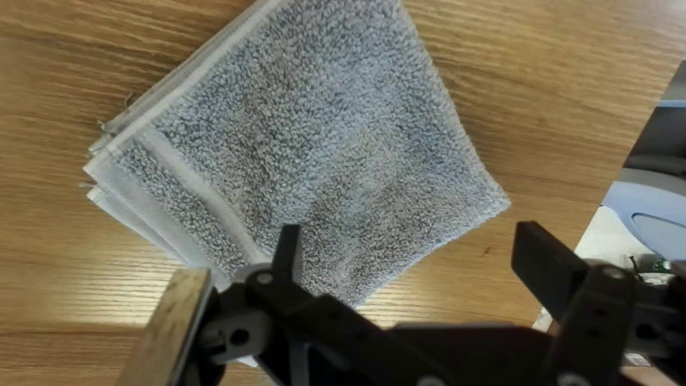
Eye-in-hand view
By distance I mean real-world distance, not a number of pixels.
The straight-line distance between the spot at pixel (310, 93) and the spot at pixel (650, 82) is 0.175 m.
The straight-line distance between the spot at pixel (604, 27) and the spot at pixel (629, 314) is 0.155 m.
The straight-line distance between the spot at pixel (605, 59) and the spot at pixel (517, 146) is 0.057 m.
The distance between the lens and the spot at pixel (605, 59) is 0.194 m.
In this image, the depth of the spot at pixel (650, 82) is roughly 0.202 m.
